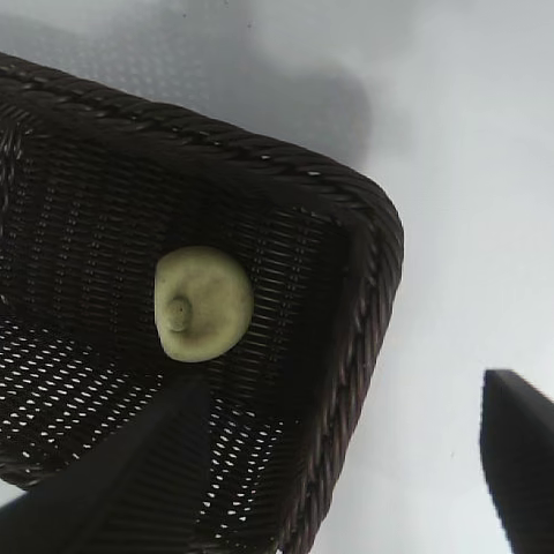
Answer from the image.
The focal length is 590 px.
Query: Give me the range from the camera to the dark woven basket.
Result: It's roughly 21.8 centimeters from the lens.
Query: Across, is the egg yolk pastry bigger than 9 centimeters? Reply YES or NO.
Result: NO
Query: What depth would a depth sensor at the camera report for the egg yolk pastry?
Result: Somewhere near 31.3 centimeters.
